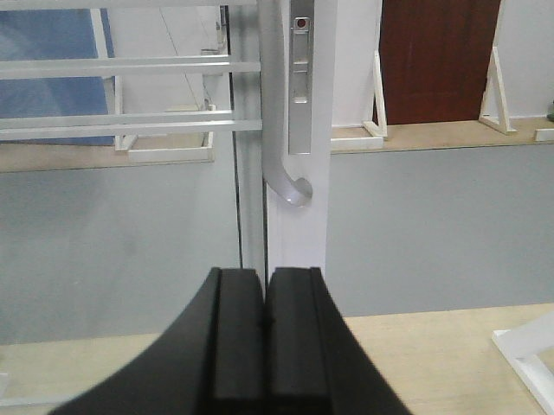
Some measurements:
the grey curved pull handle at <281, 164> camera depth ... 21.2 inches
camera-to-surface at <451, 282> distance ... 59.2 inches
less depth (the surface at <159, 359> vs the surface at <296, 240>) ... The surface at <159, 359>
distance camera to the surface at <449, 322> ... 51.1 inches
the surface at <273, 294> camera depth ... 3.8 inches
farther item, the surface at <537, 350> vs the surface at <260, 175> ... The surface at <537, 350>
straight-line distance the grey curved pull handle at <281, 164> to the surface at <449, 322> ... 40.4 inches
